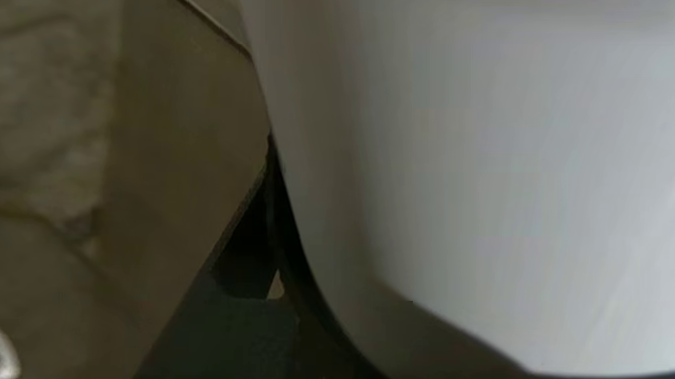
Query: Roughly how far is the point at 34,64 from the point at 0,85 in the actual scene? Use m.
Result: 0.045 metres.
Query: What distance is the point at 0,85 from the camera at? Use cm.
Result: 79.4 centimetres.
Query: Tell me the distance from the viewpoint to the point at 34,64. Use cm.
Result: 81.2 centimetres.
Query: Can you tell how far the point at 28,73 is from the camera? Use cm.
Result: 81.3 centimetres.
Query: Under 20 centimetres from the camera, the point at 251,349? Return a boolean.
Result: True
